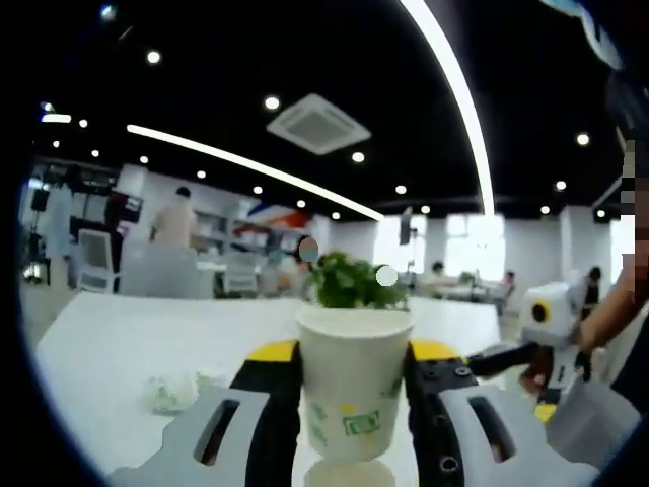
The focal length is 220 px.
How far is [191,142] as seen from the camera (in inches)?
97.40

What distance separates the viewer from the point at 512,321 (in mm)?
3329

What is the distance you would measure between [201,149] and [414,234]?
3524mm

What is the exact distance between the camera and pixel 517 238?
4.060 m

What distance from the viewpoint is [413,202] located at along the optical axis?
515.4 cm

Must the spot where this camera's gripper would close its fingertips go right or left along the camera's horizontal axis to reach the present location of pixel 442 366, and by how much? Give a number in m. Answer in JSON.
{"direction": "right", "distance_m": 0.041}

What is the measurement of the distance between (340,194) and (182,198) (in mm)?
3962

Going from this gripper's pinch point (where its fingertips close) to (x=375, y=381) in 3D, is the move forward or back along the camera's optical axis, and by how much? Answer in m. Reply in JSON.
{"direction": "back", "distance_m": 0.049}

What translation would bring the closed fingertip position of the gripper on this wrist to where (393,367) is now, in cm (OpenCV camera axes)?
(2.2, -0.1, -4.5)

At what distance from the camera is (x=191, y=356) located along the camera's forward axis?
367 mm

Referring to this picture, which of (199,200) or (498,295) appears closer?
(498,295)

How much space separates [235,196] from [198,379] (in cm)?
565.1

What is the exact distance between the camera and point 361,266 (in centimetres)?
81.0

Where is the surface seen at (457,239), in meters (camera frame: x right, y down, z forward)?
(2.840, -0.240, 5.025)

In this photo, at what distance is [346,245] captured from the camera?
21.296 feet

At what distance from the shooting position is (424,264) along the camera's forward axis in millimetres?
5410

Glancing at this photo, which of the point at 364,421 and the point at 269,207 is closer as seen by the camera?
the point at 364,421

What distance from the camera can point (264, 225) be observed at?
18.164 ft

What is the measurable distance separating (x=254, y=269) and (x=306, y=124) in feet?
6.682

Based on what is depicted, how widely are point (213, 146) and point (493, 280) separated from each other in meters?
6.434

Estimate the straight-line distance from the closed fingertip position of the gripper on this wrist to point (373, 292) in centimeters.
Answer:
64.6

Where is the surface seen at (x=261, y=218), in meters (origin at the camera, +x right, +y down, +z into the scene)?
(-2.330, -0.832, 5.496)

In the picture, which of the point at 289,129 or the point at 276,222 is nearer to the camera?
the point at 289,129

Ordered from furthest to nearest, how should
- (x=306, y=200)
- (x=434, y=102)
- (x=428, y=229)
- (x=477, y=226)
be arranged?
(x=306, y=200) > (x=428, y=229) > (x=477, y=226) > (x=434, y=102)

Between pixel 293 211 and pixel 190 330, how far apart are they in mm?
6083

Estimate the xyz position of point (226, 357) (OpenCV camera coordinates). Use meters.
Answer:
(-0.296, 0.266, 0.422)

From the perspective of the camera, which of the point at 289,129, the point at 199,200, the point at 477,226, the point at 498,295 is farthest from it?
the point at 477,226
